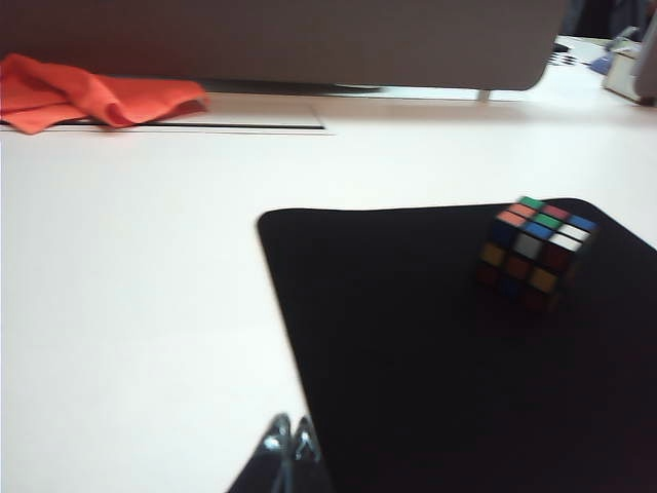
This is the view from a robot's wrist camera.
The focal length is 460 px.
The spot at pixel [28, 123] appears at a camera distance of twenty inches.
From the camera, the spot at pixel [216, 152] is more distant than the spot at pixel [348, 295] by seven inches.
The segment joining the spot at pixel [584, 123] and the spot at pixel [216, 152] has a length of twenty-four inches.
From where the picture was taken, the spot at pixel [72, 108] is about twenty-one inches away.
Of the spot at pixel [43, 131] and the spot at pixel [584, 123], the one nearer the lens is the spot at pixel [43, 131].
Judging by eye, the spot at pixel [441, 276] is fourteen inches from the camera.
The spot at pixel [441, 276] and the spot at pixel [72, 108] sit about eighteen inches from each other.
